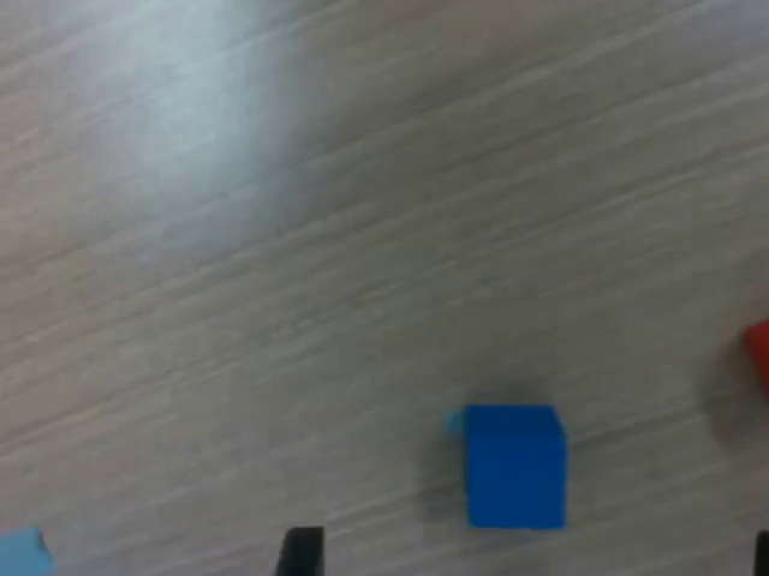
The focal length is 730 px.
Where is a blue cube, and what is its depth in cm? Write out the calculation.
Location: (517, 443)
Opposite edges: (516, 406), (516, 527)
Size in pixels = 527 − 406 = 121 px
Real size ≈ 3.4 cm
Depth = focal length × real size ÷ size in pixels = 730 × 3.4 ÷ 121 = 20.5 cm
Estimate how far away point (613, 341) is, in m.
0.212
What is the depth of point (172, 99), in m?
0.212
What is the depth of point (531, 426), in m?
0.200
